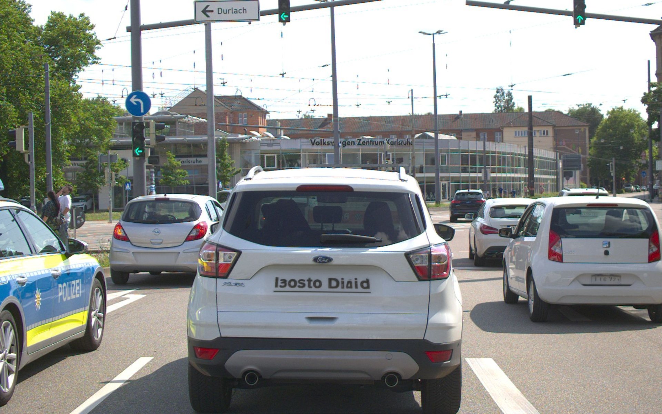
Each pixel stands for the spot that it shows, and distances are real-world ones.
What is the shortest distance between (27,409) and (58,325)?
1223mm

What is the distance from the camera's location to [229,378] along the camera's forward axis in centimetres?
704

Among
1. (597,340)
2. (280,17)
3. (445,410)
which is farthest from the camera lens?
(280,17)

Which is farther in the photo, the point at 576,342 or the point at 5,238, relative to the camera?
the point at 576,342

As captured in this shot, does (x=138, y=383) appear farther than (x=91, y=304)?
No

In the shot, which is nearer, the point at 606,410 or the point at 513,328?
the point at 606,410

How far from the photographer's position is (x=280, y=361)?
6973 millimetres

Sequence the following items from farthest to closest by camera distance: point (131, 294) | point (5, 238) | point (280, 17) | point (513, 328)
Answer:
point (280, 17), point (131, 294), point (513, 328), point (5, 238)

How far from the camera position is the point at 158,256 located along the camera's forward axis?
18.4m

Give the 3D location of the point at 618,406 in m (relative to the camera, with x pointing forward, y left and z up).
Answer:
(8.53, -2.09, -1.46)

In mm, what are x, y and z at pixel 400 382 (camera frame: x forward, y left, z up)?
(7015, -428, -1057)

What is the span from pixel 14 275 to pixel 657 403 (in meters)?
4.73

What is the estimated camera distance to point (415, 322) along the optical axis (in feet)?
23.1

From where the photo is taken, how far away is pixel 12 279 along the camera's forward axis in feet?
26.9

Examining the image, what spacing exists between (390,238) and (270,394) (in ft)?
4.58

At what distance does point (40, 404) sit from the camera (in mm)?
8335

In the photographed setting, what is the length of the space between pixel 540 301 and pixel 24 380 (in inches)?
269

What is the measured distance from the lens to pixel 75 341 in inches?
401

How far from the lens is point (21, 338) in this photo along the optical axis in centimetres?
839

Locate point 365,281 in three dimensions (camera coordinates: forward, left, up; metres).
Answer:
(7.03, -0.22, -0.46)

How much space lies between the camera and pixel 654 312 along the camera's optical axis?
44.0 feet

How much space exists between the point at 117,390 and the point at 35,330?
781 mm

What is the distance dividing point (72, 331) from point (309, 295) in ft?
11.6
